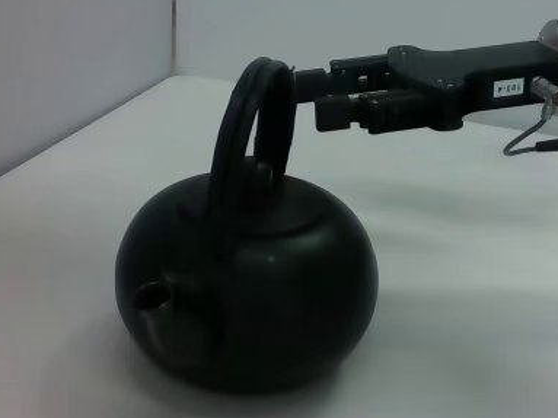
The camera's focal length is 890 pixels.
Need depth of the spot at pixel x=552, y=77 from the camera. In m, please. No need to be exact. 0.46 meters
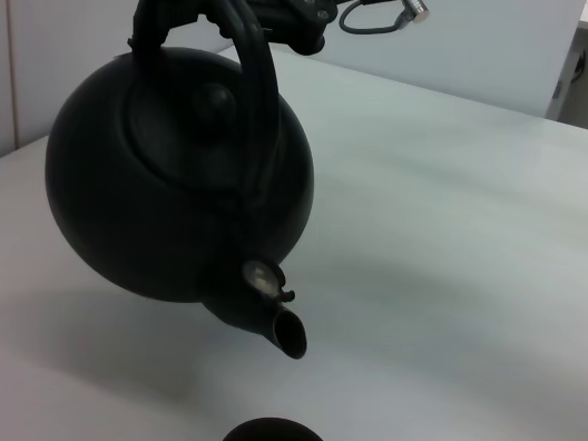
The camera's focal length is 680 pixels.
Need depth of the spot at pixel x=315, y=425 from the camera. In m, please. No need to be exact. 0.34 meters
